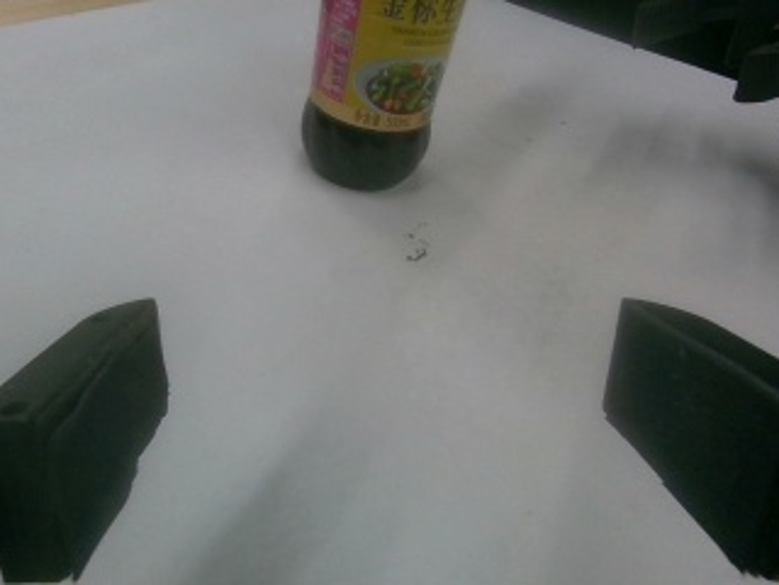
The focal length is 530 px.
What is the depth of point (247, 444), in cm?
16.5
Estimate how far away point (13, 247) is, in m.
0.21
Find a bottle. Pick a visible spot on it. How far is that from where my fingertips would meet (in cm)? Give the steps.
Where the fingertips would meet: pixel (378, 327), depth ≈ 11.4 cm
Bottle: pixel (385, 37), depth ≈ 21.1 cm
Forward = object depth − fingertip depth = 21.1 − 11.4 = 9.7 cm
Right of the fingertips ≈ 1.1 cm
Down from the fingertips ≈ -11.0 cm
Distance = √(forward² + right² + down²) = √(9.7² + 1.1² + (-11.0)²) = 14.7 cm
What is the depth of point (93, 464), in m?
0.07
